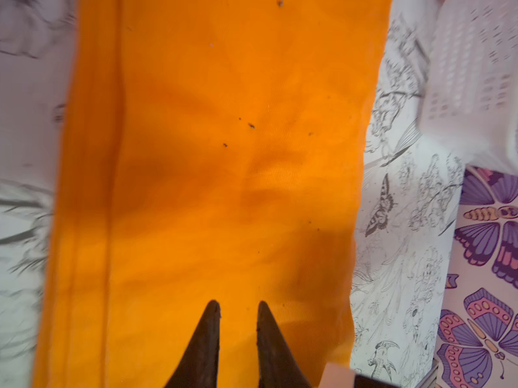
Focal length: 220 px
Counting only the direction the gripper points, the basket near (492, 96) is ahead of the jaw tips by 20.7 centimetres.
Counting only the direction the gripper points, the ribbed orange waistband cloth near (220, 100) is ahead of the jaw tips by 9.2 centimetres.
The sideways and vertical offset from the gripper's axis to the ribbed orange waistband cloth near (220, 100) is 1.2 centimetres to the left and 7.3 centimetres up.
